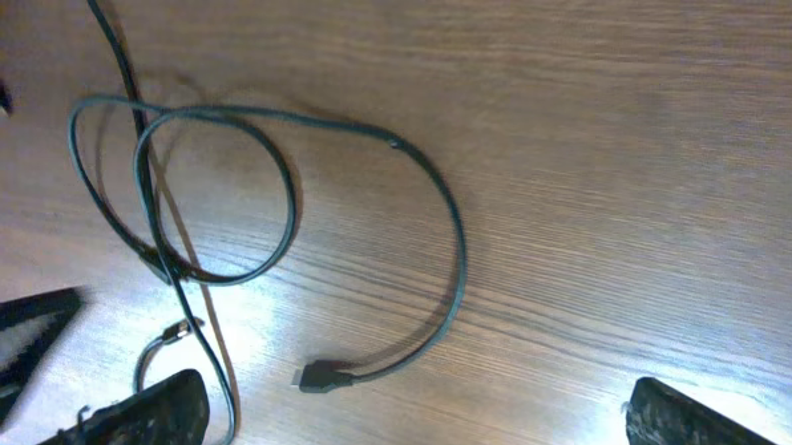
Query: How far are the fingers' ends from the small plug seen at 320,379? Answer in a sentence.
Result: I'd put it at 26.5 centimetres.
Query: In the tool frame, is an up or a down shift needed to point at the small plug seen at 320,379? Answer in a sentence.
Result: It's down.
